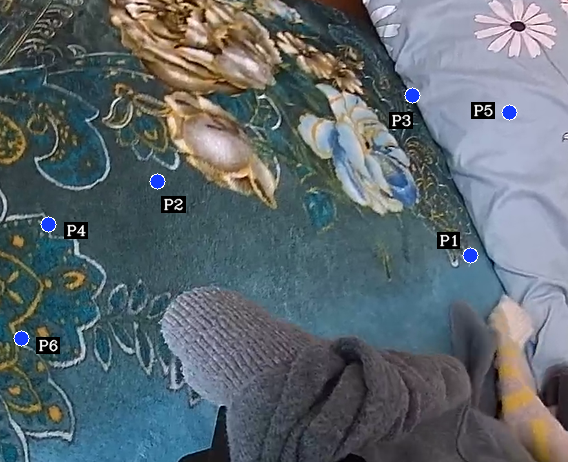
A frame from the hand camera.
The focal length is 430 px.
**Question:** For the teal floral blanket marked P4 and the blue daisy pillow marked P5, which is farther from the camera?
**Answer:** The blue daisy pillow

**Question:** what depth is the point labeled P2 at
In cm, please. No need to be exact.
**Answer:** ~29 cm

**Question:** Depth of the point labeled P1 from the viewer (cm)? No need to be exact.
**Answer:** ~55 cm

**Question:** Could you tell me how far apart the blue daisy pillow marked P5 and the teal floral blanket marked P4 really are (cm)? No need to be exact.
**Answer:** ~66 cm

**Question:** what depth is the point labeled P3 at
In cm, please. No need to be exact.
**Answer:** ~70 cm

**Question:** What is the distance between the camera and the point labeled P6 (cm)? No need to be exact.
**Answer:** ~18 cm

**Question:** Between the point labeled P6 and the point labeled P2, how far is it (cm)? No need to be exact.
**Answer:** ~15 cm

